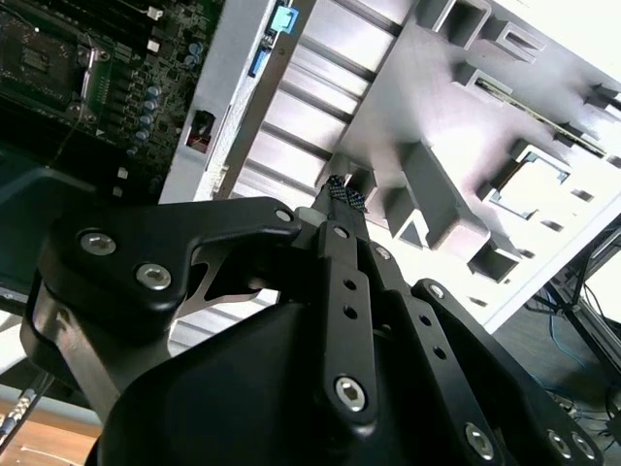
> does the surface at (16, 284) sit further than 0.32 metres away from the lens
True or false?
false
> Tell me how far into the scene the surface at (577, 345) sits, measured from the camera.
roughly 166.6 centimetres
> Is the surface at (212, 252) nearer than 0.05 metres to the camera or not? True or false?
false
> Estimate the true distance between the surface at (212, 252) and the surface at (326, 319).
roughly 3.4 centimetres
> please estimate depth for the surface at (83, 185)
roughly 35.6 centimetres
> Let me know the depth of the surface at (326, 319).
roughly 7.8 centimetres
